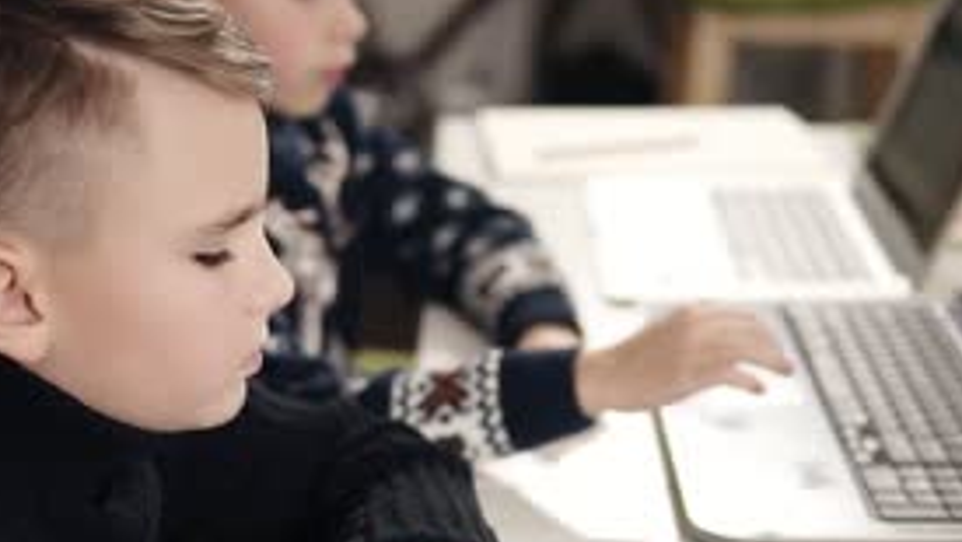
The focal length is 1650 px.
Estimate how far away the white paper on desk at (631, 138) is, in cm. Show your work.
Opposite edges: (482, 143), (826, 143)
Actual size ≈ 36.9 cm
Size in the image = 826 − 482 = 344 px
Distance = focal length × actual size ÷ size in the image = 1650 × 36.9 ÷ 344 = 177.0 cm
